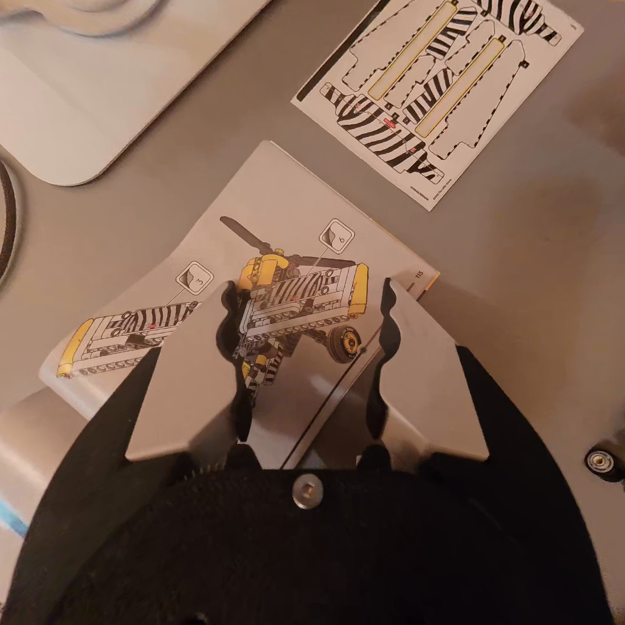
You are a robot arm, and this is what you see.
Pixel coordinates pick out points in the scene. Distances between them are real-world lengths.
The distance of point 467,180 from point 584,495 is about 187 mm.
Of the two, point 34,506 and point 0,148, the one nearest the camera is point 34,506.
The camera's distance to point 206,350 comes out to 89 mm.
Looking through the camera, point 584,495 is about 144 mm away.
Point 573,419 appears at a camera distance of 146 mm.
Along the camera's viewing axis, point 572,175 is 152 mm out.
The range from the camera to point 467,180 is 153 mm.
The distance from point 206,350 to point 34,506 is 127 mm.
